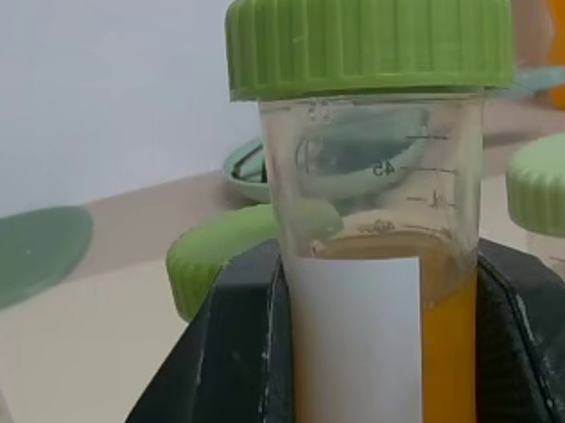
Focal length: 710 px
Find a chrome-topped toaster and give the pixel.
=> not found
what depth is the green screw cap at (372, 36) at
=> 0.069 metres
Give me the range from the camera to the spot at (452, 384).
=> 0.080 metres
